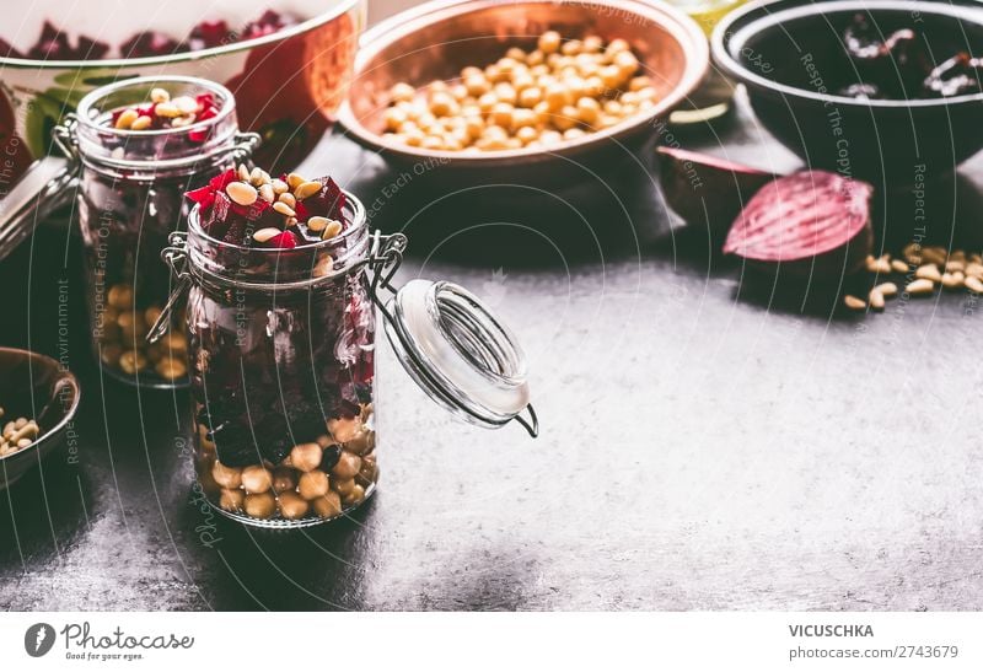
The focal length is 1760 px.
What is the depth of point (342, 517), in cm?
74.5
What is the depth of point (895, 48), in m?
0.93
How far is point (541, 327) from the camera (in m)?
0.85
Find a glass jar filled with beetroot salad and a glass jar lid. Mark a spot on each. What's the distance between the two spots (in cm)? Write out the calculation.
Glass jar filled with beetroot salad: pixel (316, 347), depth: about 70.8 cm
Glass jar lid: pixel (460, 353), depth: about 73.3 cm
Gap in the image plane: about 5.7 cm
Depth gap = 73.3 - 70.8 = 2.5 cm
Total distance = sqrt(gap in the image plane^2 + depth gap^2) = sqrt(5.7^2 + 2.5^2) = 6.2 cm
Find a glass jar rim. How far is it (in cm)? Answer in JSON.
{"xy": [312, 247], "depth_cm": 69.0}
